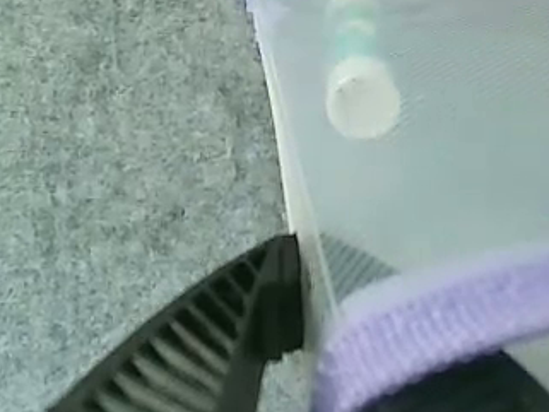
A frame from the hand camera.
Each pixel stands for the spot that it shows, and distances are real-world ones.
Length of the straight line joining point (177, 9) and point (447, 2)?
9.9 cm
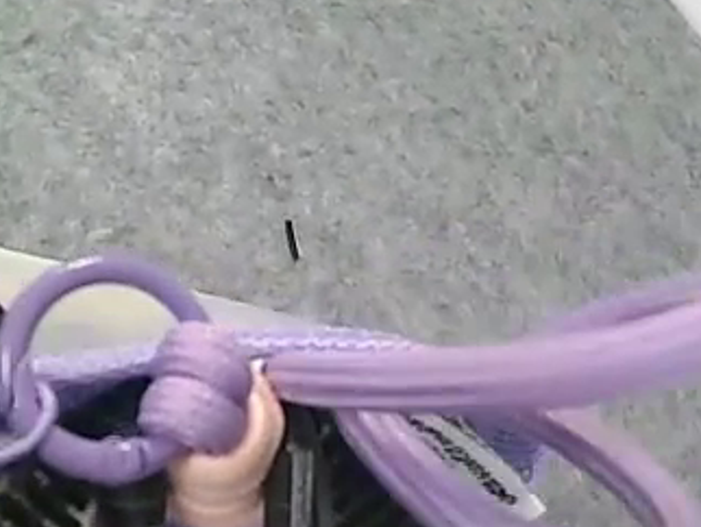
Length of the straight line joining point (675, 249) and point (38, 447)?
35.4 cm
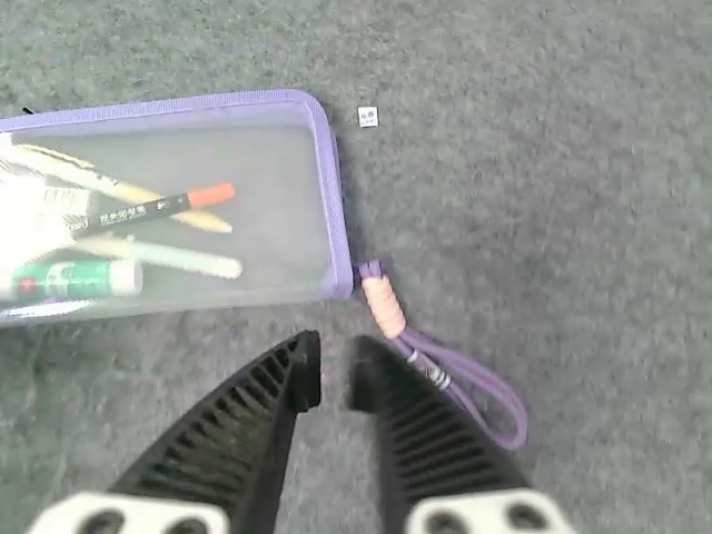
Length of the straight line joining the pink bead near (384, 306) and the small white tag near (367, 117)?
12.7 cm
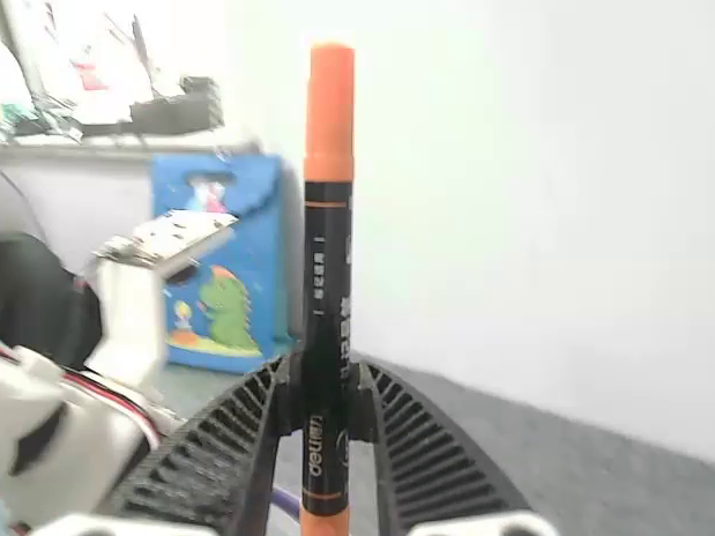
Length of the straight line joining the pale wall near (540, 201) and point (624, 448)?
23.2 cm
